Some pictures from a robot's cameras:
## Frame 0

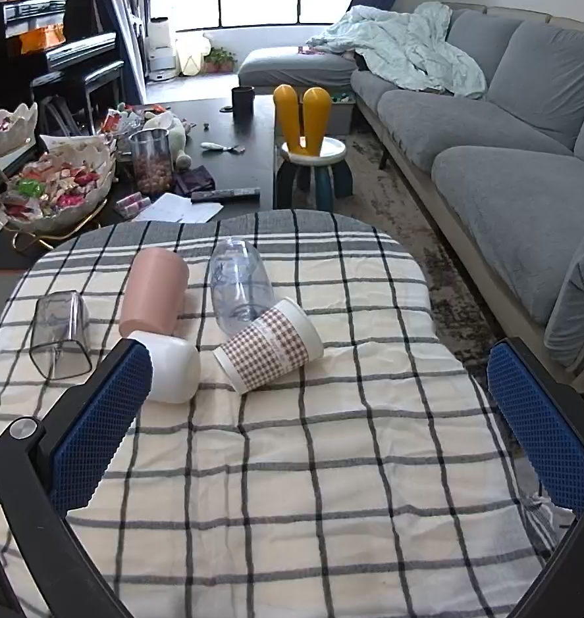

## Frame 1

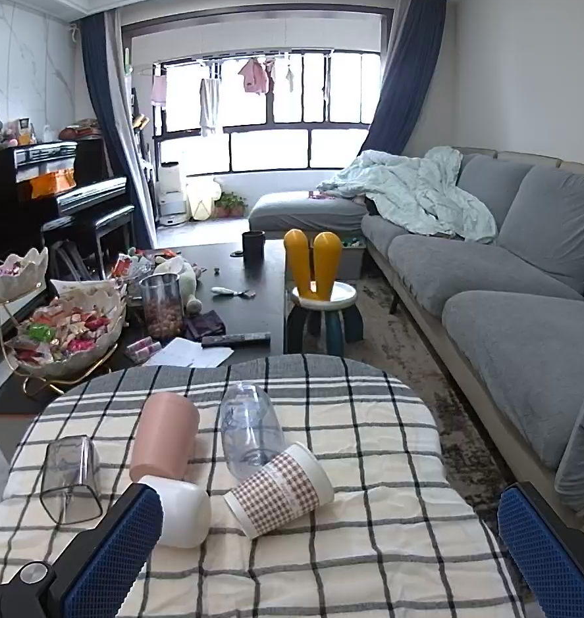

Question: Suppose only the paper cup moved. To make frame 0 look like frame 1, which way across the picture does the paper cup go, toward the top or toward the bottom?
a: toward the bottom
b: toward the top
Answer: a: toward the bottom

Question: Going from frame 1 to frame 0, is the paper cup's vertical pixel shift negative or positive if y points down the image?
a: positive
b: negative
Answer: b: negative

